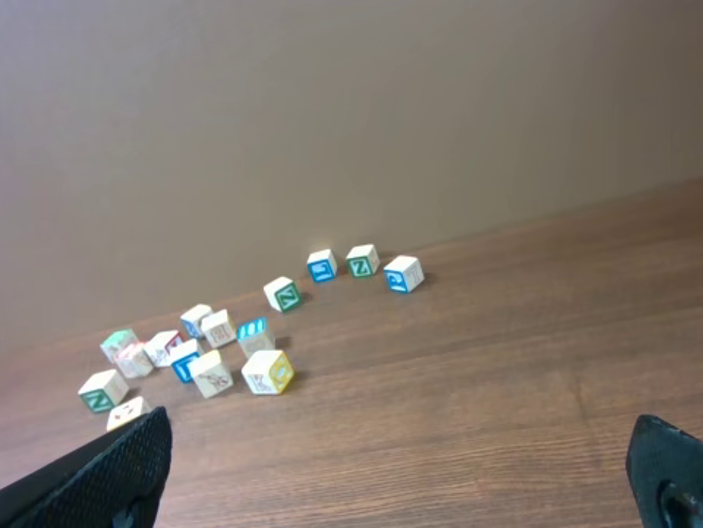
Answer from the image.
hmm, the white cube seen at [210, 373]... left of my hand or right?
Left, I think.
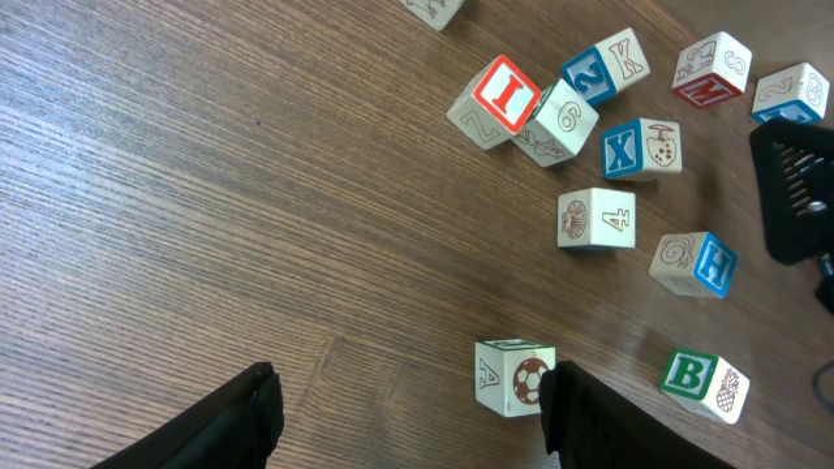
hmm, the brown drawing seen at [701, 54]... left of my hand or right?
Right, I think.
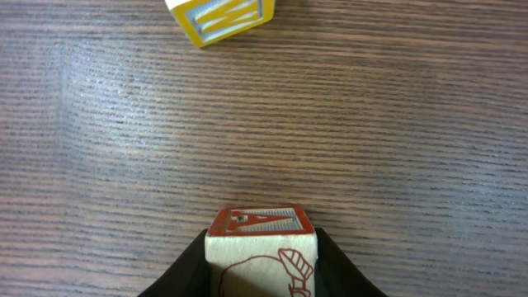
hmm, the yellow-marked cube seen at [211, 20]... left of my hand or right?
Left, I think.
